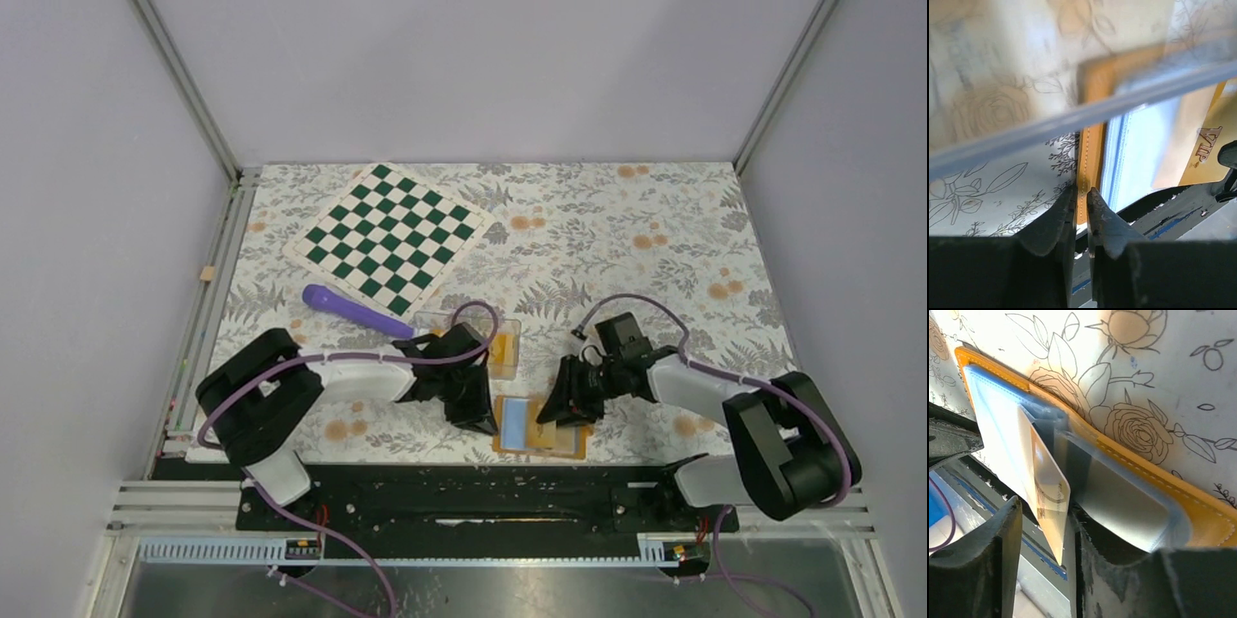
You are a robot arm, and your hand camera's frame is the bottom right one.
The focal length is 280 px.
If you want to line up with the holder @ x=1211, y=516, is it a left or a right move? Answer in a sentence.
The lateral correction needed for the holder @ x=1211, y=516 is to the right.
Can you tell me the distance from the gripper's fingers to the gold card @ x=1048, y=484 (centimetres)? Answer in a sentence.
The Euclidean distance from the gripper fingertips to the gold card @ x=1048, y=484 is 1.1 centimetres.
